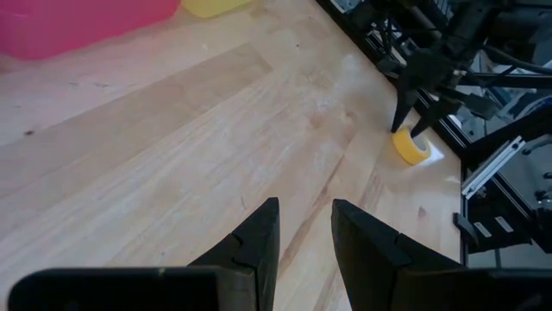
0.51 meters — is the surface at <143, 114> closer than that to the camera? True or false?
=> True.
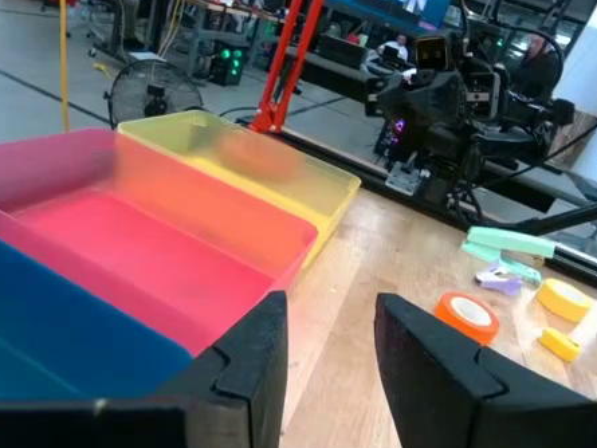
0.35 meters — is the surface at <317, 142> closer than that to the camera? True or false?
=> False.
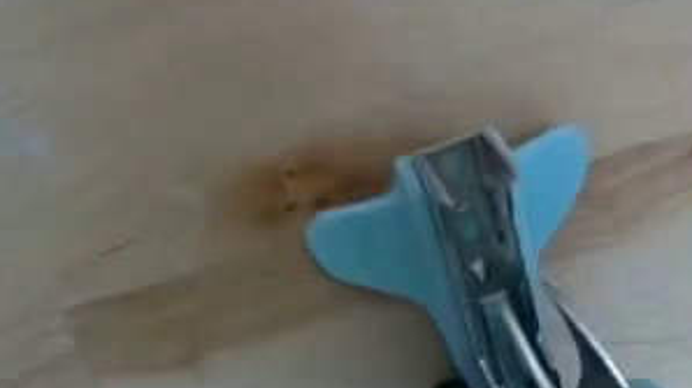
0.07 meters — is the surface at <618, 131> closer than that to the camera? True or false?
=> False.
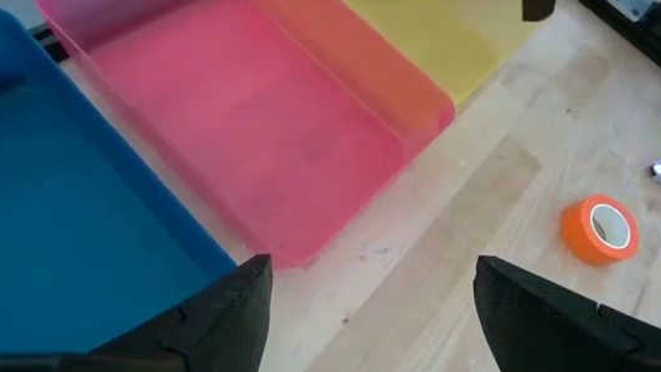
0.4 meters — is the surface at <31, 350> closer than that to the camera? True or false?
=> True.
